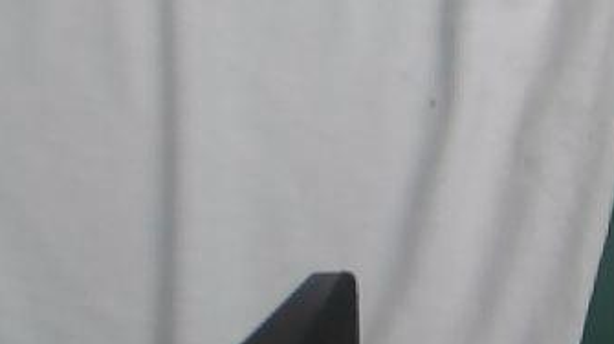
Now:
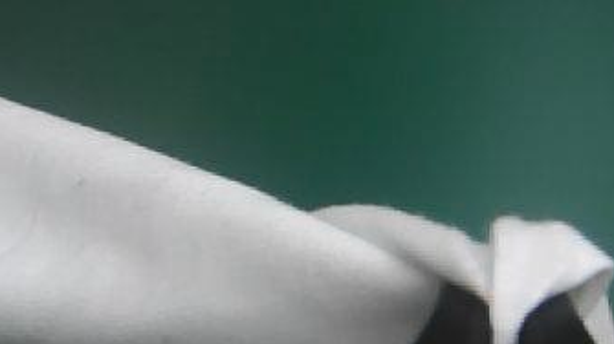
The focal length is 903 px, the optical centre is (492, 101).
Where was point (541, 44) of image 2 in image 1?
out of view
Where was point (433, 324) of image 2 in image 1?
on the gripper
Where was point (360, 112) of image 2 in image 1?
out of view
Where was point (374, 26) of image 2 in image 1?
out of view
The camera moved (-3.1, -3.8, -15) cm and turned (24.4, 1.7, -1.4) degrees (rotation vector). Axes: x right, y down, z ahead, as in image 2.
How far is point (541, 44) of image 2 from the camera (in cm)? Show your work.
In image 1: out of view, so can't triangulate
Depth ≈ 63.7 cm
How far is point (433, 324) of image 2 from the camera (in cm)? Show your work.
In image 1: it moves with the camera, so can't triangulate
Depth ≈ 10.2 cm
